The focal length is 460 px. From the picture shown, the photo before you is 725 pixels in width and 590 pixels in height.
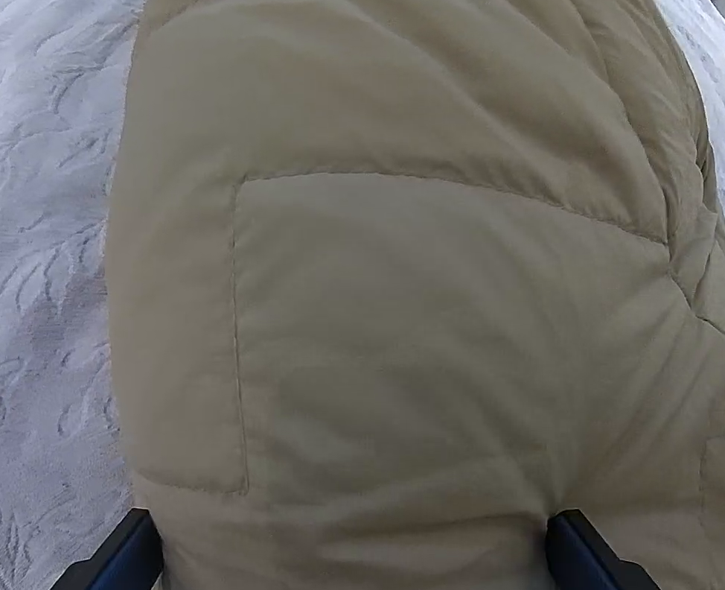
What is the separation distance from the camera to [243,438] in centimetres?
8.7

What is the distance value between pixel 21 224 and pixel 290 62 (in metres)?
0.157

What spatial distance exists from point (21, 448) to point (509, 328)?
6.97 inches

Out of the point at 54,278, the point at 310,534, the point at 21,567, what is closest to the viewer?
the point at 310,534

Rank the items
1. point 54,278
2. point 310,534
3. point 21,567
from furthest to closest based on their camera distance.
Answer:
1. point 54,278
2. point 21,567
3. point 310,534

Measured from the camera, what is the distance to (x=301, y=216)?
0.091 metres

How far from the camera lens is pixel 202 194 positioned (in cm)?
9.3

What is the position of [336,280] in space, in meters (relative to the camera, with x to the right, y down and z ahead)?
(-0.005, -0.003, 0.090)

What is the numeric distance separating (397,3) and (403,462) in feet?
0.372

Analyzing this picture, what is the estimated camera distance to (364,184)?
0.306 ft

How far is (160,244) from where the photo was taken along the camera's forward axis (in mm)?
97

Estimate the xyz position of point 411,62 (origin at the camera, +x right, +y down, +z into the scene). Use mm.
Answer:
(12, -56, 100)

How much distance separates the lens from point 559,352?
102mm

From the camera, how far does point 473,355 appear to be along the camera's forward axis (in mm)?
93

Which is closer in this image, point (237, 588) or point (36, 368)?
point (237, 588)

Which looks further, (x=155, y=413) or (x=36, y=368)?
(x=36, y=368)

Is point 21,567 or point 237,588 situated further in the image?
point 21,567

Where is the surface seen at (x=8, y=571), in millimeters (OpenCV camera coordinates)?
(-141, 100, 115)

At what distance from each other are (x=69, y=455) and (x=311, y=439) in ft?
0.395

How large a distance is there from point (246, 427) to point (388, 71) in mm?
84

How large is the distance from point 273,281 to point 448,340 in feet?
0.121

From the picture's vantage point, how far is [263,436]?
0.086 m

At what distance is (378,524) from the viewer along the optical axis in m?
0.086
